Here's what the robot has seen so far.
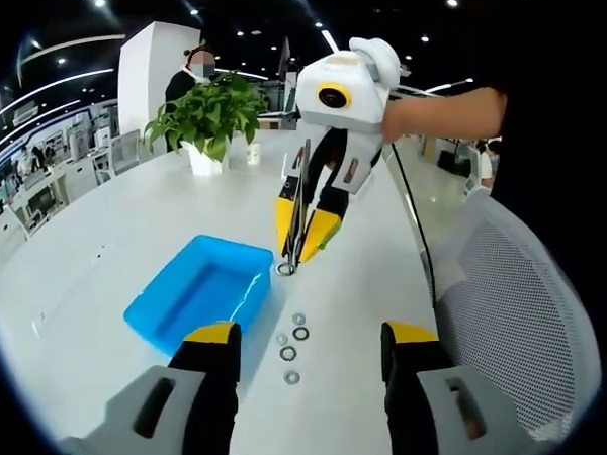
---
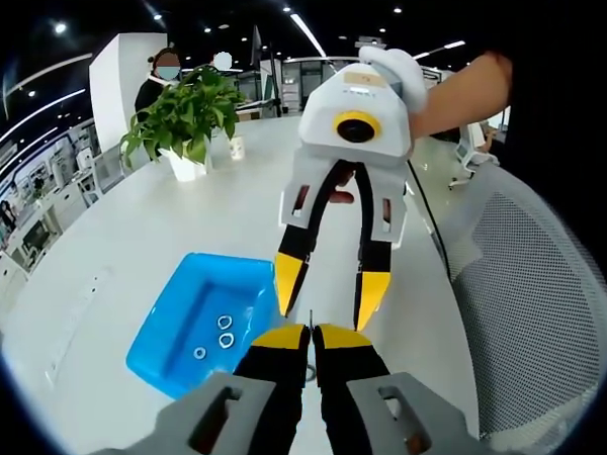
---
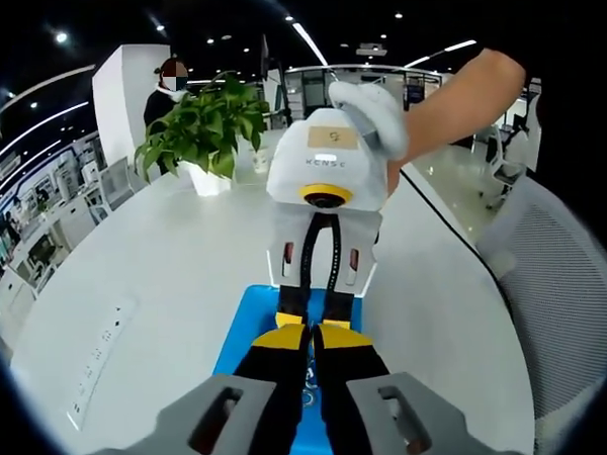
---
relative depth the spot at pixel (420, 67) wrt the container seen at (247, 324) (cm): 371.5
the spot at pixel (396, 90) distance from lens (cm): 450.8
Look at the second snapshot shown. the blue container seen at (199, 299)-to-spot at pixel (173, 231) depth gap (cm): 13.5
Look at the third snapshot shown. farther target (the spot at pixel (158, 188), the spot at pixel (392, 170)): spot at pixel (158, 188)
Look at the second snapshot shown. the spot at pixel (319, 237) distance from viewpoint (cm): 33.8
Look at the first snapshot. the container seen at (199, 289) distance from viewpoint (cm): 26.0
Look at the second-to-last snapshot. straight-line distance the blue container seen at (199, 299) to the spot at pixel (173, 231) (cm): 20.7
